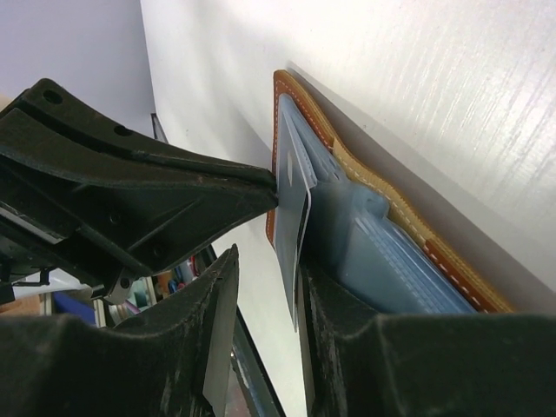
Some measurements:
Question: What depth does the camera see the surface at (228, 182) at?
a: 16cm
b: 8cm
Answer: a: 16cm

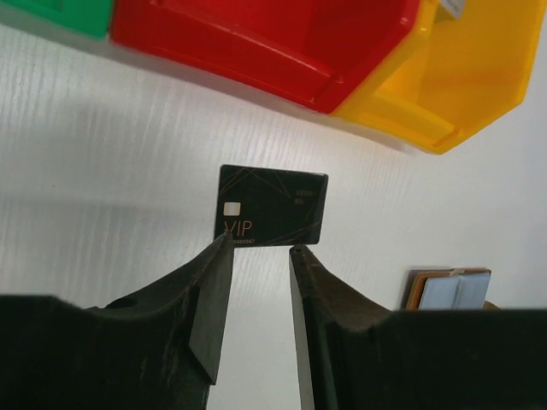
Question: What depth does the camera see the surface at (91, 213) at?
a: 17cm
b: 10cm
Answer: a: 17cm

